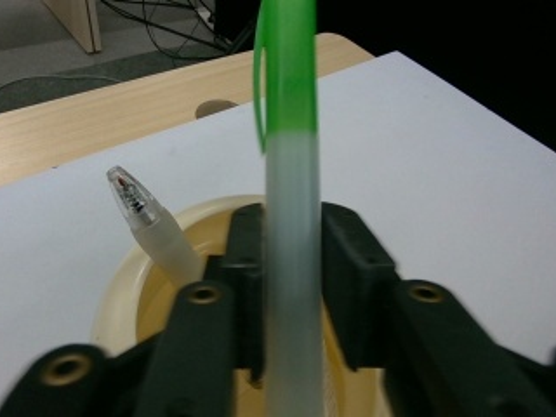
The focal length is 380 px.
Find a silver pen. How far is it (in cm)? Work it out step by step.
Pixel: (158, 237)
Edges: (134, 237), (170, 213)
Size in pixels = sqrt((170 - 134)^2 + (237 - 213)^2) = 43 px
Real size ≈ 1.1 cm
Depth = focal length * real size / size in pixels = 380 * 1.1 / 43 = 9.7 cm
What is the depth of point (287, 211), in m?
0.094
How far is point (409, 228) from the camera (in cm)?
27.3
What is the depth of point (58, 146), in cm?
29.1
